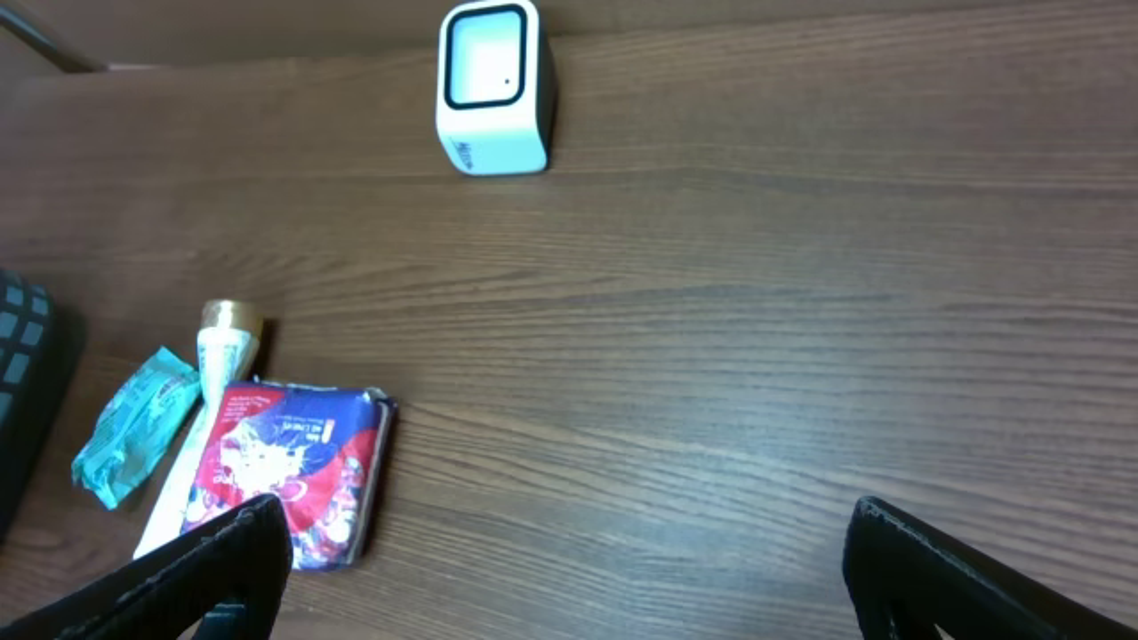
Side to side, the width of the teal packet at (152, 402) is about 0.065 metres.
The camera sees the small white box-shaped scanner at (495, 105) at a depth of 0.465 metres.
